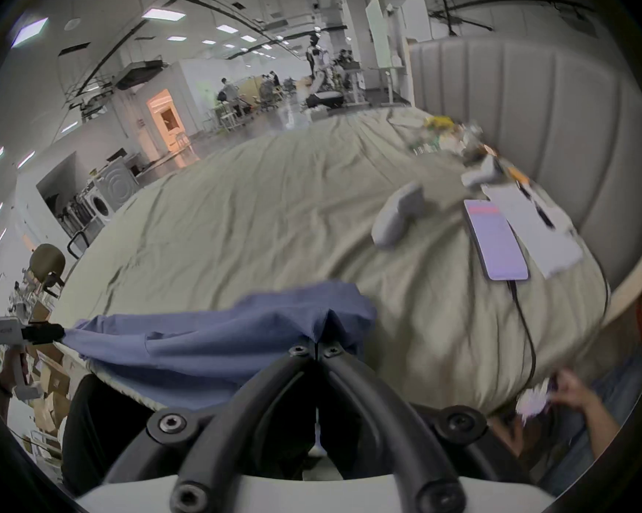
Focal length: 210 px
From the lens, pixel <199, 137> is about 5.36m away.
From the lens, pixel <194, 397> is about 0.17m away.
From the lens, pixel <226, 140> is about 3.76m away.
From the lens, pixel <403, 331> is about 0.21m away.
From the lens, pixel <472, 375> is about 0.16m away.
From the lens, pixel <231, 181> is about 0.59m away.
